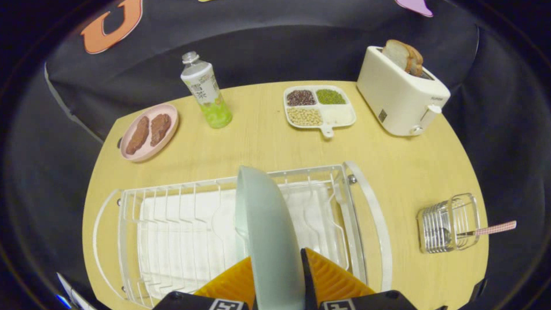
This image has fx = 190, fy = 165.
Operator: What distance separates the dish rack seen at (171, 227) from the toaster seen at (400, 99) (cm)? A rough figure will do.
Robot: 53
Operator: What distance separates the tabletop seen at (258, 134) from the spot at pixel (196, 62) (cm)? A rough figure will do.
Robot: 23
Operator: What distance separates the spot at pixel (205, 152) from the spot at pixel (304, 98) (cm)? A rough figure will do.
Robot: 30
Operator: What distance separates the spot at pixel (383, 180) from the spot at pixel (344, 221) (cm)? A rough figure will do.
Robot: 13
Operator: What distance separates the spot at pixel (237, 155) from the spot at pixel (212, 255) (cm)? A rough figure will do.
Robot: 23
